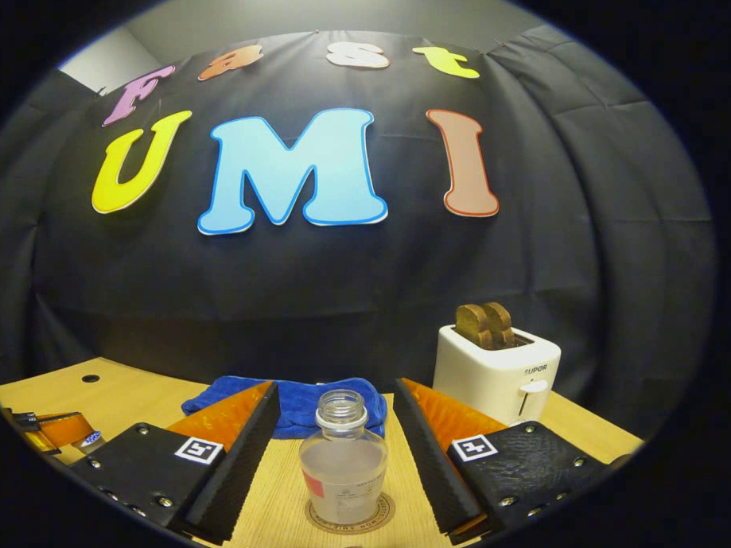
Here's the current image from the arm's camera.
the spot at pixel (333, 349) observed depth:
414 millimetres.
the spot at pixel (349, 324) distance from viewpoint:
415 millimetres.
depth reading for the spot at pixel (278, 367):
403 millimetres.
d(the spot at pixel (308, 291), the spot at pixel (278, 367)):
169 millimetres.
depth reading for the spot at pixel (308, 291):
403 millimetres.
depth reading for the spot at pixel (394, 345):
426 millimetres.
